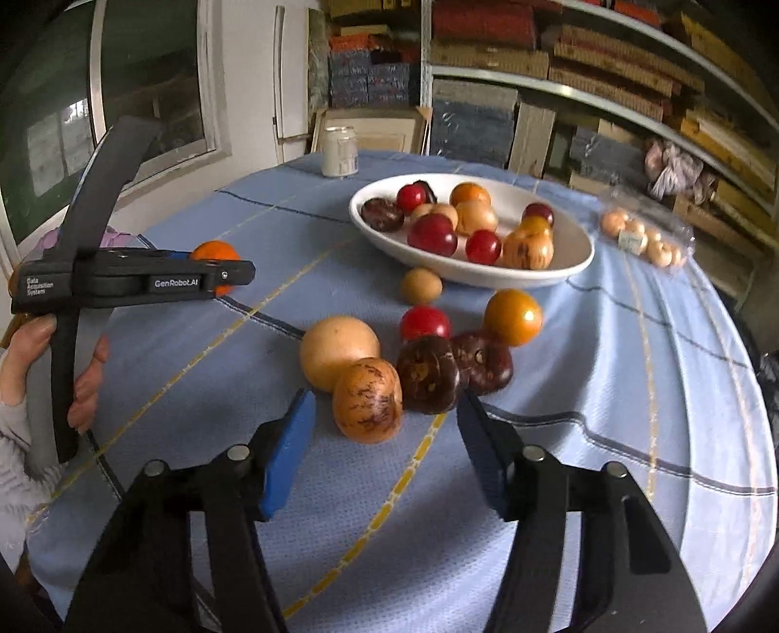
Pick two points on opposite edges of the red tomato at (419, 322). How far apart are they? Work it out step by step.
Actual size ≈ 2.9 cm
Edge pixels: (400, 324), (449, 320)
Size in pixels = √((449 - 400)² + (324 - 320)²) = 49 px
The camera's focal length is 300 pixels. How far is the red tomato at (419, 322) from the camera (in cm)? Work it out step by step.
Distance from the camera = focal length × actual size / size in pixels = 300 × 2.9 / 49 = 17.8 cm
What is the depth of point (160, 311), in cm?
21.5
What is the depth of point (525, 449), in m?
0.072
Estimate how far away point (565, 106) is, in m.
0.869
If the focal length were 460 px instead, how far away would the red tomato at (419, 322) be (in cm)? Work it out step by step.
Distance from the camera = focal length × actual size / size in pixels = 460 × 2.9 / 49 = 27.2 cm
